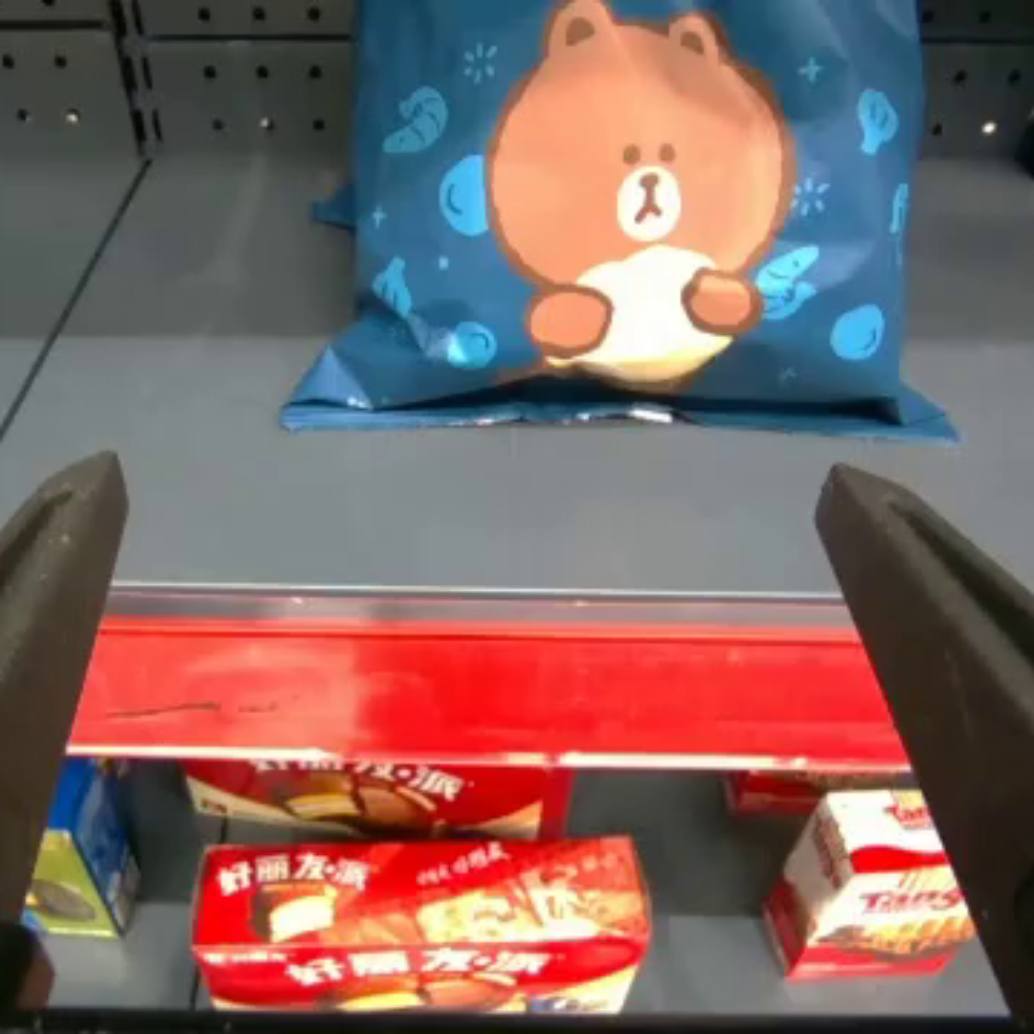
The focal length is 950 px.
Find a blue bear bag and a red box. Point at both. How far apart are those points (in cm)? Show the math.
Blue bear bag: pixel (624, 199), depth ≈ 27.9 cm
Red box: pixel (438, 923), depth ≈ 50.5 cm
Offset in the image plane ≈ 31.5 cm
Depth offset = 50.5 - 27.9 = 22.6 cm
Total distance = √(offset in the image plane² + depth offset²) = √(31.5² + 22.6²) = 38.8 cm
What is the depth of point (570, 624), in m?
0.259
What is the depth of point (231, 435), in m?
0.313
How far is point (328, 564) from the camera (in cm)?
26.9
